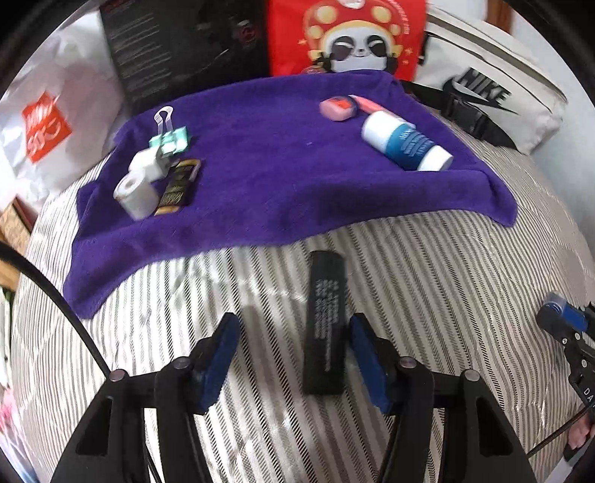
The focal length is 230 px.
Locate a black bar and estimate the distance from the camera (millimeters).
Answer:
(326, 321), 116 millimeters

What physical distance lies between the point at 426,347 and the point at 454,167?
153 millimetres

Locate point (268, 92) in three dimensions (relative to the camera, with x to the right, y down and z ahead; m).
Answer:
(-0.034, -0.182, 0.238)

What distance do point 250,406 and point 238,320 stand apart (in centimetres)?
4.9

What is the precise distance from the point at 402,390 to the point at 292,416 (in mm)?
65

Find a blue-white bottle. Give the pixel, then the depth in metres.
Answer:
(407, 142), 0.156 metres

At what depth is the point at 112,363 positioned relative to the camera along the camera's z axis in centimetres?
10.3

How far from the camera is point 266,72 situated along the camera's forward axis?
10.16 inches

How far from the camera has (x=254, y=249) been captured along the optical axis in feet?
0.48

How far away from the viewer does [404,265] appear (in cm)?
13.9

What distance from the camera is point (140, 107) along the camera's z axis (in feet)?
0.76

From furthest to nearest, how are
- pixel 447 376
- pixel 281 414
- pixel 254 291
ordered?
pixel 254 291 → pixel 281 414 → pixel 447 376

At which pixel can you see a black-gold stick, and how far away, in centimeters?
[179,183], 16.4 centimeters

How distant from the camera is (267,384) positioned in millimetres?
104

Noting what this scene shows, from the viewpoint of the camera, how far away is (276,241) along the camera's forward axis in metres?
0.14

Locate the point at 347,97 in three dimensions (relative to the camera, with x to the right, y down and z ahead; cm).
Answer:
(5.5, -16.0, 21.6)

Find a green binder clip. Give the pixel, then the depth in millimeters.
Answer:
[172, 142], 196 millimeters

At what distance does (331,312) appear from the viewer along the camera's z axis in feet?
0.39

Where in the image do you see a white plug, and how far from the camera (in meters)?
(147, 164), 0.164 meters

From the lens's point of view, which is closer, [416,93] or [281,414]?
[281,414]

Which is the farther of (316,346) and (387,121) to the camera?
(387,121)

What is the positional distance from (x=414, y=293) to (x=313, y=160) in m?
0.13

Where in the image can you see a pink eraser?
[338,108]
